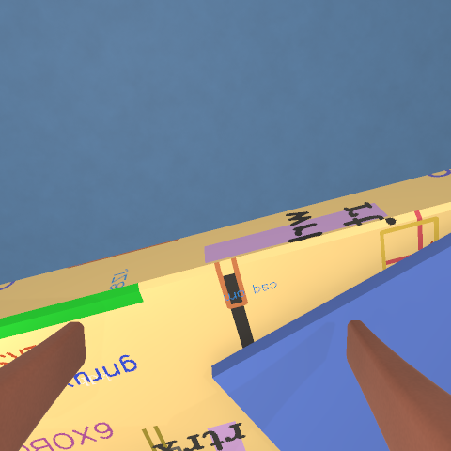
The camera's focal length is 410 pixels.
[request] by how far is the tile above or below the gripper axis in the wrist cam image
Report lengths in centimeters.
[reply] up by 0.2 cm
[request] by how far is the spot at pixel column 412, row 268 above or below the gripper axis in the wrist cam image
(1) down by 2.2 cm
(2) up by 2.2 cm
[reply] (2) up by 2.2 cm
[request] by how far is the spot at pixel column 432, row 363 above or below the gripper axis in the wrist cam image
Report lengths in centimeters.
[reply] down by 2.0 cm
